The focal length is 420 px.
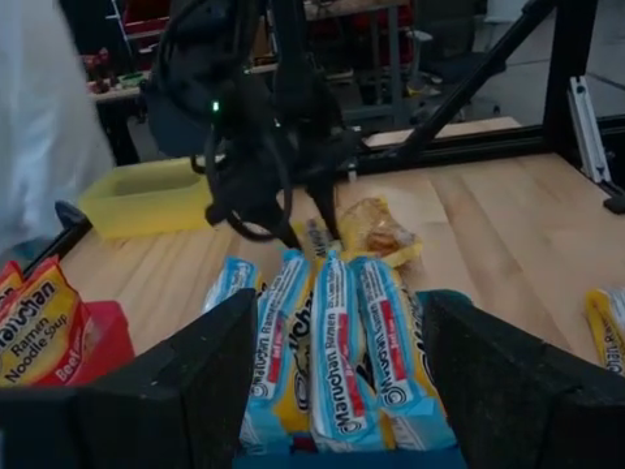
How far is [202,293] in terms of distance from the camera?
0.468 meters

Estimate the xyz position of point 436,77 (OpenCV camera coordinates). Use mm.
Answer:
(956, -1208, 3256)

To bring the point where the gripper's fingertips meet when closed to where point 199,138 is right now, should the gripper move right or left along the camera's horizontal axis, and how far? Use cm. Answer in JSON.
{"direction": "left", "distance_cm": 10.2}

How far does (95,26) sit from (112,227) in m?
4.122

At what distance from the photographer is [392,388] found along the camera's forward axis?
196mm

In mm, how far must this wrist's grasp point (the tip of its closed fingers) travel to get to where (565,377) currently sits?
55

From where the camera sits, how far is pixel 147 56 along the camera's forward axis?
3.176 m

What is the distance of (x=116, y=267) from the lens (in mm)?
542

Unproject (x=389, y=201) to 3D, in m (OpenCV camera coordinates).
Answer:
(0.107, -0.046, 0.586)

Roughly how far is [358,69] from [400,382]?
364.2 centimetres

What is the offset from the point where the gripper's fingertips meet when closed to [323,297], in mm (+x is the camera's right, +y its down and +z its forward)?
(-2, 20, 157)

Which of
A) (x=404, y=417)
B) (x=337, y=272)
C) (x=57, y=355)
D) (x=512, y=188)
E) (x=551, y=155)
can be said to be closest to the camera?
(x=404, y=417)

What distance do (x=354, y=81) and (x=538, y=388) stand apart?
3.692m

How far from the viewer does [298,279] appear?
28.6 centimetres

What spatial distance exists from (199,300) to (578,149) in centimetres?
55.1

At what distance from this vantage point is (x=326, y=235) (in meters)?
0.456

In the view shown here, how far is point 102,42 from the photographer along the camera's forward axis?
3877 mm

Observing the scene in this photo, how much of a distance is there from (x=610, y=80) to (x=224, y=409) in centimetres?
418.9

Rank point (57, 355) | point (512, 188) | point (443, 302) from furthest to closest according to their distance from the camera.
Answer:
point (512, 188), point (57, 355), point (443, 302)

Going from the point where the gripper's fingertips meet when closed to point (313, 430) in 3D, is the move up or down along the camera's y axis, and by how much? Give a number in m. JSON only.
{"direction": "down", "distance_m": 0.078}

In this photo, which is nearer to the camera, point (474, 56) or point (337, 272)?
point (337, 272)

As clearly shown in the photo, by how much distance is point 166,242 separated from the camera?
22.87 inches

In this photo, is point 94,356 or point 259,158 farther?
point 259,158

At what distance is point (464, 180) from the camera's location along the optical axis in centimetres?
60.7

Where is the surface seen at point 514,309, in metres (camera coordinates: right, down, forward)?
(0.182, 0.067, 0.379)

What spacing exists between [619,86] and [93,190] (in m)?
3.837

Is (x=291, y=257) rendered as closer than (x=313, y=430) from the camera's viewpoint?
No
